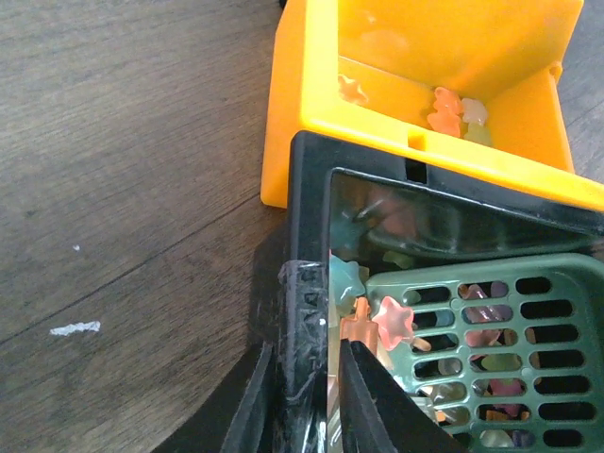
The camera sees pixel 191,276 at a depth of 14.8 cm.
Straight-line distance, pixel 191,276 to pixel 162,220: 2.6 cm.
From the camera's viewpoint, the farther of pixel 326,47 and pixel 257,213 is pixel 257,213.
Measured from the camera, the closer of pixel 562,154 and pixel 234,230 is pixel 234,230.
